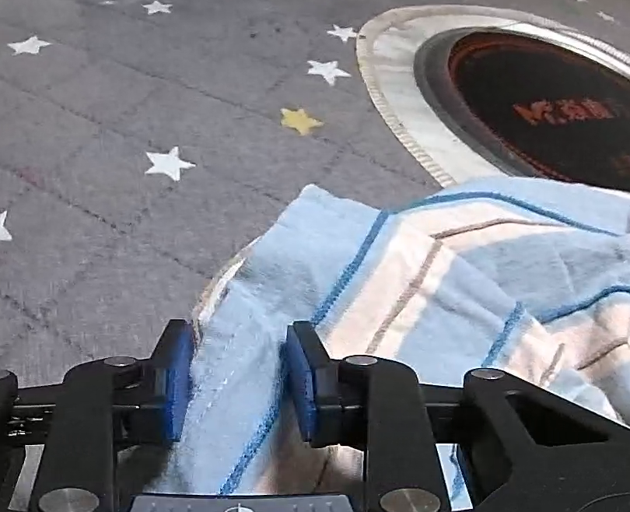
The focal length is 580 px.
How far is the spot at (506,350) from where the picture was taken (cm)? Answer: About 18.5 centimeters
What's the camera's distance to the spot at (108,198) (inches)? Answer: About 9.5 inches
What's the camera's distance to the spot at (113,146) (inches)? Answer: About 10.5 inches
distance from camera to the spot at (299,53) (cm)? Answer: About 35.7 centimeters
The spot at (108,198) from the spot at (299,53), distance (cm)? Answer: About 17.6 centimeters
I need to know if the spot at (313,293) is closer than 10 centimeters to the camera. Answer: No
